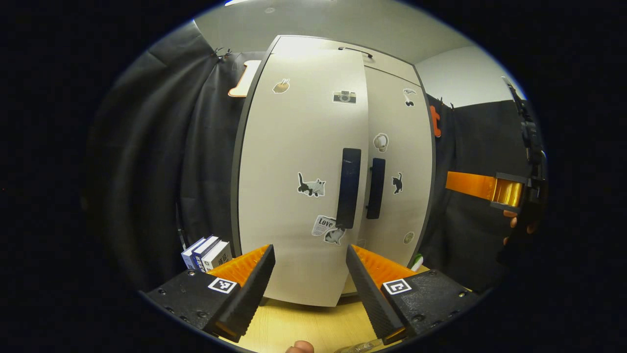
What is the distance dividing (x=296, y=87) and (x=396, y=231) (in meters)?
0.453

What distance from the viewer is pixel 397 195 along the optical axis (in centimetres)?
33.3

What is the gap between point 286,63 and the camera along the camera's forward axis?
28.6 centimetres

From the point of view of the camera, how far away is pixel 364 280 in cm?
8.2

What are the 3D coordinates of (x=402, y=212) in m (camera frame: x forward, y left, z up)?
(0.337, -0.223, -0.094)

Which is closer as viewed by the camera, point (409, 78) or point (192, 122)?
point (409, 78)

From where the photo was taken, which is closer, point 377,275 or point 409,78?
point 377,275

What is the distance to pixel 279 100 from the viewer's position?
0.942 ft

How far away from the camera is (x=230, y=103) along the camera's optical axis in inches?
23.83

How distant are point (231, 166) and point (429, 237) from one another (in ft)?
4.175

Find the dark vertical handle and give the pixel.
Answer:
(349, 189)

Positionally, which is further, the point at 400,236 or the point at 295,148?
the point at 400,236

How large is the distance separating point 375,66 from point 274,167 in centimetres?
44.9

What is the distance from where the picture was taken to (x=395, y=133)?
0.329 meters

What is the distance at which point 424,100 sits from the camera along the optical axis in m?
0.339

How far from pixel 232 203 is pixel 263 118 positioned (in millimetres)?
214

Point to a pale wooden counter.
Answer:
[299, 328]

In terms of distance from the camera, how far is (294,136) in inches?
11.18

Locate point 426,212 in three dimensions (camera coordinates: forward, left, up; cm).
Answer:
(34.4, -31.7, -10.3)
